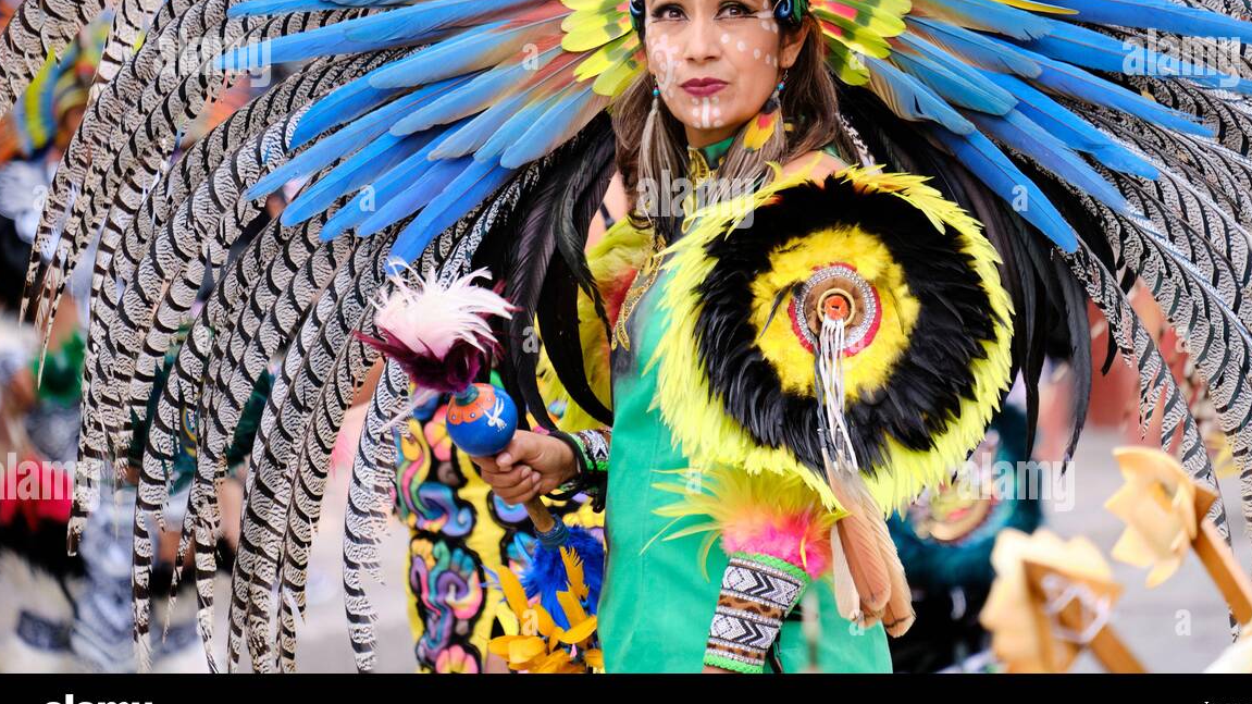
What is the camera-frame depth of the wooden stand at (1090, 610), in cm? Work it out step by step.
Opposite edges: (1025, 564), (1147, 671)
True size parallel to the image plane ≈ 16.6 cm
Apparent size = √((1147 - 1025)² + (671 - 564)²) = 162 px
Focal length ≈ 1550 px
Distance from the camera = focal length × true size / apparent size = 1550 × 16.6 / 162 = 158.8 cm
